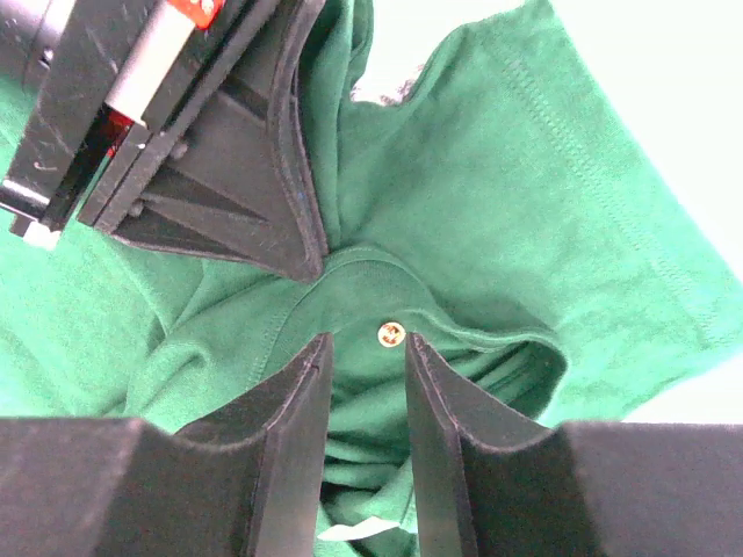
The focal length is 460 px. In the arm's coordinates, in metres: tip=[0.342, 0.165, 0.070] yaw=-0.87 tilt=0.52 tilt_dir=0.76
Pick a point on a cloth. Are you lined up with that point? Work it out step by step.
Cloth: at (499, 219)
Where the gripper would land: (373, 289)
Gap right in the picture ≈ 0.053 m
Gap up in the picture ≈ 0.027 m
Picture right, in the arm's axes = (cos(yaw), sin(yaw)) = (cos(-0.87), sin(-0.87)) = (0.645, -0.764)
Picture up, in the arm's axes = (-sin(yaw), cos(yaw)) = (0.764, 0.645)
Move = gap right × picture right + gap up × picture up = 0.053 × (0.645, -0.764) + 0.027 × (0.764, 0.645) = (0.055, -0.023) m
New position = tip + move = (0.342, 0.165) + (0.055, -0.023) = (0.397, 0.142) m
Distance to move = √(0.055² + (-0.023)²) = 0.060 m
Lined up (within 0.02 m)? 0.060 ≥ 0.02, so no
